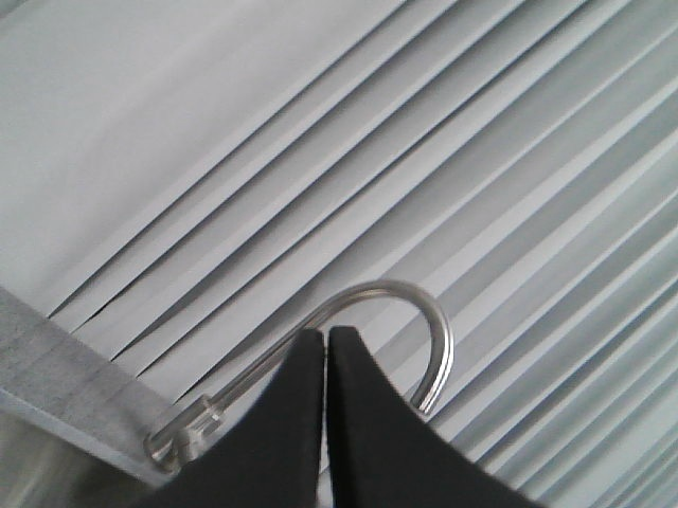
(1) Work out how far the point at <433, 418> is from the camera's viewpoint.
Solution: 39.8 in.
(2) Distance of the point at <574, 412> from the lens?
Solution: 43.5 in.
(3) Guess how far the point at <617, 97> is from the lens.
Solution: 33.2 in.
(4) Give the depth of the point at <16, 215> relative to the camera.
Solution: 25.1 in.
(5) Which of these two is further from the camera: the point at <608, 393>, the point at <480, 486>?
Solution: The point at <608, 393>.
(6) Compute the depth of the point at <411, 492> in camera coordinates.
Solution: 2.3 in.
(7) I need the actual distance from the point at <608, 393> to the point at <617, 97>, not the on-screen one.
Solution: 24.7 in.
